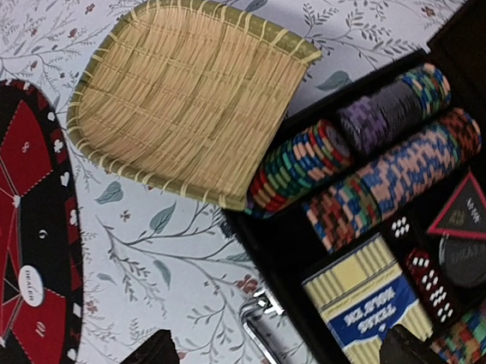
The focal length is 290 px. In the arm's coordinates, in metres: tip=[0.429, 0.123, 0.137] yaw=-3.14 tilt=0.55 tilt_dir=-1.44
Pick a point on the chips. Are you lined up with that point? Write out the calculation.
Chips: pixel (377, 176)
Spot straight below the gripper: (290, 289)
Gap right in the image ≈ 0.058 m
Gap up in the image ≈ 0.073 m
Image right, in the arm's axes = (cos(yaw), sin(yaw)) = (cos(-3.14), sin(-3.14)) = (-1.000, -0.002)
Image up, in the arm's axes = (-sin(yaw), cos(yaw)) = (0.002, -1.000)
Move = gap right × image right + gap up × image up = 0.058 × (-1.000, -0.002) + 0.073 × (0.002, -1.000) = (-0.058, -0.073) m
Goal = tip + move = (0.429, 0.123) + (-0.058, -0.073) = (0.371, 0.050) m
Length of the move = √((-0.058)² + (-0.073)²) = 0.093 m
Lined up (within 0.02 m)? 0.093 ≥ 0.02, so no
